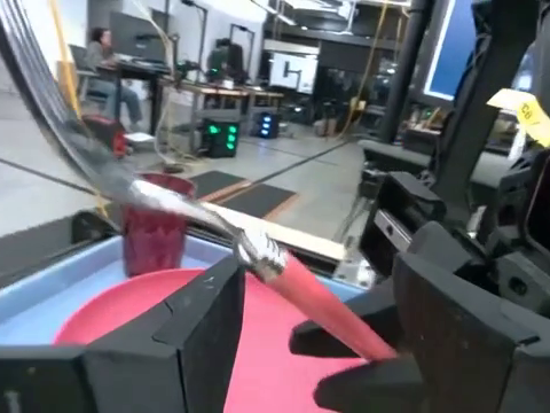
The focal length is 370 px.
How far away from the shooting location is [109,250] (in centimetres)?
46.6

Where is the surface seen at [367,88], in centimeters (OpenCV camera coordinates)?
(135.6, -172.6, 543.6)

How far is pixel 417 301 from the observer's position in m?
0.087

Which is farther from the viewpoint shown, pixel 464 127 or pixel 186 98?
pixel 186 98

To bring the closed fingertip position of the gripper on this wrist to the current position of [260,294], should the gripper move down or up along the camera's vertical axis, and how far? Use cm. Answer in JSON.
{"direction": "down", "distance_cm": 7.8}

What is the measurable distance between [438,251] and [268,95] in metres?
5.622

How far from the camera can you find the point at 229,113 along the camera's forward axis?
5197 millimetres

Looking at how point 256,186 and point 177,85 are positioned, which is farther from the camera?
point 177,85

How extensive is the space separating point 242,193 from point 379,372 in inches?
141.22

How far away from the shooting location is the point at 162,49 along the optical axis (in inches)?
173.75

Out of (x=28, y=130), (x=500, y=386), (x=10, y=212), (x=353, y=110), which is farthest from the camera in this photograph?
(x=353, y=110)

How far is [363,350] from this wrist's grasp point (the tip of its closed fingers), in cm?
4.1

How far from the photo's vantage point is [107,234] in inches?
19.79

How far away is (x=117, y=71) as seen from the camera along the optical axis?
13.353ft

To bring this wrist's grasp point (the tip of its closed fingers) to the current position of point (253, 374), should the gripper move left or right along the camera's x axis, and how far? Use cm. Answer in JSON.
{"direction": "left", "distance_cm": 3.1}

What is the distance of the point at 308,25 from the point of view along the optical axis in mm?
5376

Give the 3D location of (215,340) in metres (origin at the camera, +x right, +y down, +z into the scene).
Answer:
(-0.013, 0.029, 0.080)

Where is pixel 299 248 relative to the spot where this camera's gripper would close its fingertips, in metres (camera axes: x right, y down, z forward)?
(0.027, 0.046, 0.474)

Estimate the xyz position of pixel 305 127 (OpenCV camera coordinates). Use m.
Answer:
(0.472, -1.218, 5.771)

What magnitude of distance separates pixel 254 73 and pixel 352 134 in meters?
1.729

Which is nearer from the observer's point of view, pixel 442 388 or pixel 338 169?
pixel 442 388

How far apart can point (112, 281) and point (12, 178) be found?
10.497ft

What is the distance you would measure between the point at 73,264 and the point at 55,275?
0.084ft

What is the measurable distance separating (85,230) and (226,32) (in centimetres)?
537.1

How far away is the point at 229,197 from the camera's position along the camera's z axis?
11.422 feet

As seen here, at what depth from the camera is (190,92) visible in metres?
4.798

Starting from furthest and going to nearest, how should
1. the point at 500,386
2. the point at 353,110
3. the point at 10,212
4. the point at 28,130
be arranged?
the point at 353,110 > the point at 28,130 > the point at 10,212 > the point at 500,386
